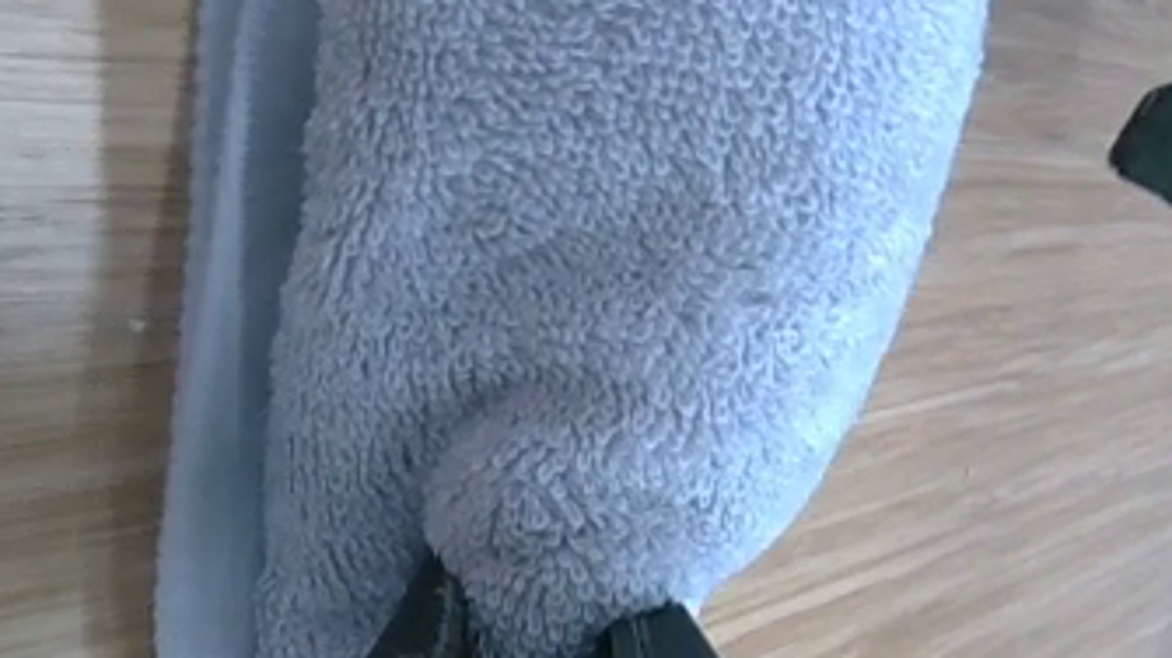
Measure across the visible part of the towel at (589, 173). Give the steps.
Physical size ~ 6.1 cm
Endpoints: (308, 117), (925, 240)
Size in the image = sqrt((925 - 308)**2 + (240 - 117)**2) = 629 px
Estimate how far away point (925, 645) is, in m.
0.310
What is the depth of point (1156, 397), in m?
0.380
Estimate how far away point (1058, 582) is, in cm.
36.2
